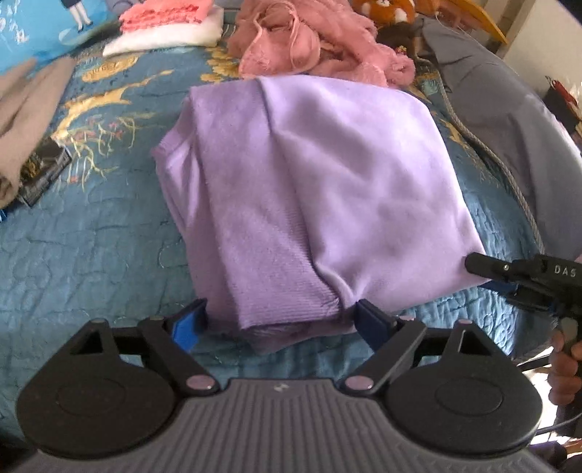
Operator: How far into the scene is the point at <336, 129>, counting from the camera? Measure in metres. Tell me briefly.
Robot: The depth is 0.193 m.
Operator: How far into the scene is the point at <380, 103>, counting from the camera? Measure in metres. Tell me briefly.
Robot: The depth is 0.223 m.
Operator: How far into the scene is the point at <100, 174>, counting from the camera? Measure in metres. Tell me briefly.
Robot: The depth is 0.196 m.
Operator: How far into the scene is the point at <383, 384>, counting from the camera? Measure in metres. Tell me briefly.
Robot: The depth is 0.061 m.
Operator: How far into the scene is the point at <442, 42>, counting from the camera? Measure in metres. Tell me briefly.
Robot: The depth is 0.432 m.
